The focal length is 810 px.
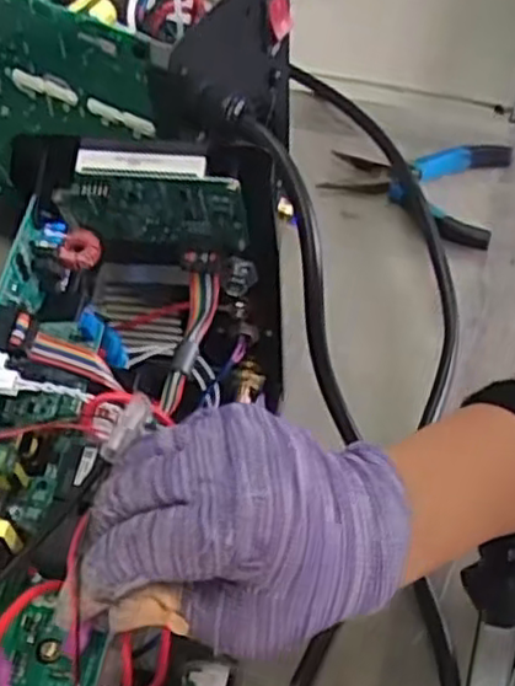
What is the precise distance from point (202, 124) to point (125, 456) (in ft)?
0.789

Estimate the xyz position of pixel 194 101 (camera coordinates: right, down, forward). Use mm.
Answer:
(-31, -118, 461)

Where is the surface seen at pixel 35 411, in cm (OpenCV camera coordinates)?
(-9.6, 3.2, 36.1)

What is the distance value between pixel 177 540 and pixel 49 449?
0.124m

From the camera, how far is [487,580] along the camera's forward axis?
0.357m

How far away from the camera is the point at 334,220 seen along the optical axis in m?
0.657

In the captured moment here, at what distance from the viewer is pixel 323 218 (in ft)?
2.157

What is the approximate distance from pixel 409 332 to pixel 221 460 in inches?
13.33

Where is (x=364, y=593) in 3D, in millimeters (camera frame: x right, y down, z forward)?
(40, 93, 289)

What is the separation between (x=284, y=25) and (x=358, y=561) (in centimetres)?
35.2

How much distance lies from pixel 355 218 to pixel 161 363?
8.78 inches

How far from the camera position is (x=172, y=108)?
0.480 metres

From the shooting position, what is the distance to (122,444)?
0.948ft

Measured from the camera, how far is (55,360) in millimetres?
359

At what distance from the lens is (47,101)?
547 mm

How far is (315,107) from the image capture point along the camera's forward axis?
29.39 inches

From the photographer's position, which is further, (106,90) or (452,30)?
(452,30)

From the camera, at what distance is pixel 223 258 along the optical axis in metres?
0.455

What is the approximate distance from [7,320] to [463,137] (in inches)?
19.13
